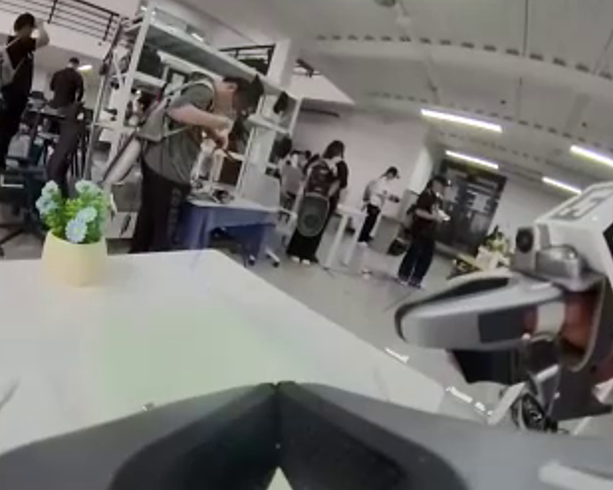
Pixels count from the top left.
Camera-to-pixel 14,125 range?
A. 0.7 metres
B. 2.0 metres
C. 1.4 metres
D. 1.0 metres
=> B
Q: distance between pixel 125,62 and pixel 189,366?
A. 2.5 metres
B. 5.4 metres
=> A
Let me know the depth of pixel 104,219.
A. 0.5 metres
B. 0.2 metres
C. 1.8 metres
D. 0.9 metres
=> A
I need to know: is pixel 32,110 nearer the camera than pixel 189,366 is?
A. No
B. Yes
=> A
What depth does the camera see pixel 237,354 at?
A. 0.5 metres
B. 1.0 metres
=> A
When you look at this photo, can you tell me which of the two, pixel 125,62 or pixel 288,264, is positioned farther away from the camera that took it?
A. pixel 125,62
B. pixel 288,264
=> B
